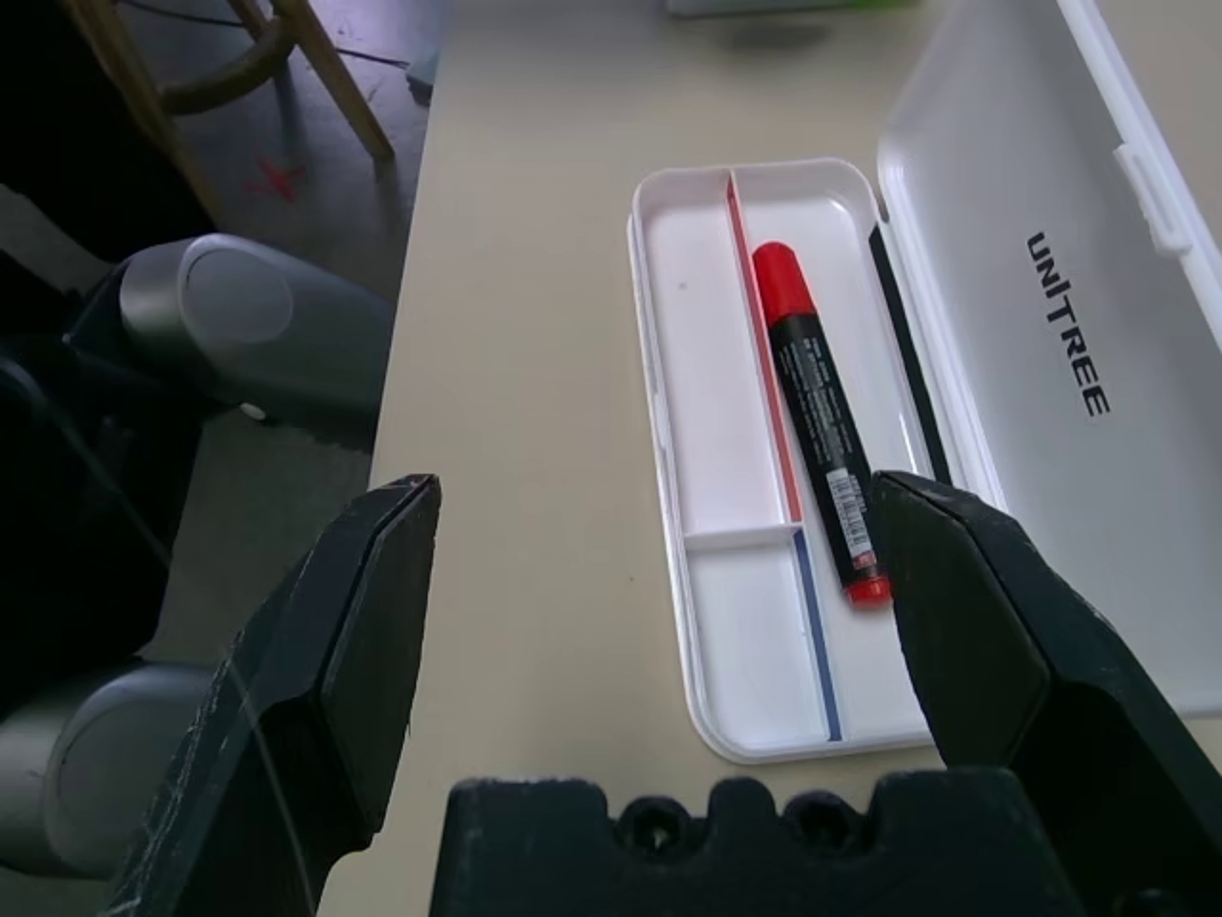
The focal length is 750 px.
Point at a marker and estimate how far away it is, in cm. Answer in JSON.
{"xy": [829, 440], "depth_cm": 22.7}
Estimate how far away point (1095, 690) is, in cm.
7.4
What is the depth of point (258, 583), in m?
1.02
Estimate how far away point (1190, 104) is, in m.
0.29
